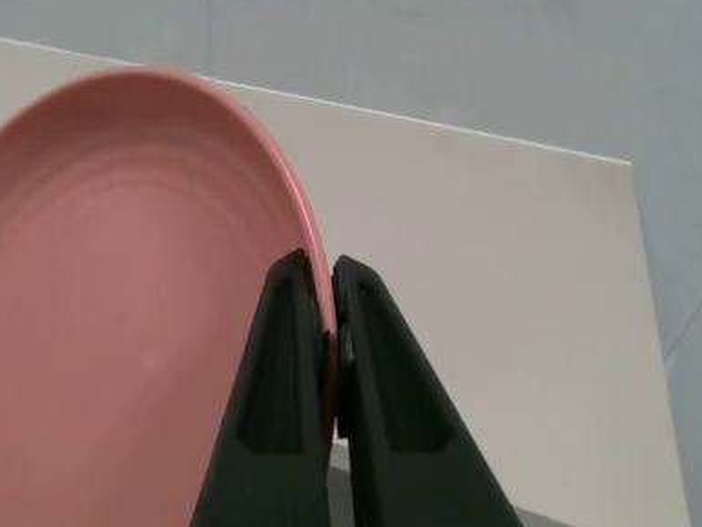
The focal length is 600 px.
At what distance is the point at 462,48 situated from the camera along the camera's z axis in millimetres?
834

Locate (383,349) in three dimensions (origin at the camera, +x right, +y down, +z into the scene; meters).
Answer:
(0.005, 0.014, 0.098)

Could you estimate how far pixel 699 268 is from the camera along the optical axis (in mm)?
933

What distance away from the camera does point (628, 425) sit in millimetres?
455

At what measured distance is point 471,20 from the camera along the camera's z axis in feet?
2.665

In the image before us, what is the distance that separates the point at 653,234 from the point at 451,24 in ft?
1.381

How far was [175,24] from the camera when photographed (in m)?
0.912

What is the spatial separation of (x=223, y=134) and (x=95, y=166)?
0.164ft

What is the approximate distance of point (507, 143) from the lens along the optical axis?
0.831m

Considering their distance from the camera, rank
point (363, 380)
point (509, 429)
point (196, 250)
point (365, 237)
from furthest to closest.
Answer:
point (365, 237) > point (509, 429) > point (196, 250) > point (363, 380)

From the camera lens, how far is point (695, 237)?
909mm

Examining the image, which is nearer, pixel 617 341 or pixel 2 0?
pixel 617 341

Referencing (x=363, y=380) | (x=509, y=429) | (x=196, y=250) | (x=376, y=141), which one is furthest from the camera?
(x=376, y=141)

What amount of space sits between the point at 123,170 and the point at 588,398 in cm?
41.5

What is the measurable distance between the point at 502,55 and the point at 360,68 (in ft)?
0.642

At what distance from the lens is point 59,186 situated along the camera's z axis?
17.2cm

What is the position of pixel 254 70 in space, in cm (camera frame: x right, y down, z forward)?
(-15.3, -30.0, 92.5)

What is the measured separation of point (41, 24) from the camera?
971 mm

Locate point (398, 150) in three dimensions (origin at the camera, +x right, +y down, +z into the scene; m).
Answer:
(0.057, -0.143, 0.778)

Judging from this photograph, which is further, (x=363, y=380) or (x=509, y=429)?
(x=509, y=429)

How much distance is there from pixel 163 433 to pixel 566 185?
0.696 m

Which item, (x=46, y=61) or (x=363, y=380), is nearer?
(x=363, y=380)

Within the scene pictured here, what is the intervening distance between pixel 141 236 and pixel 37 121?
0.159ft
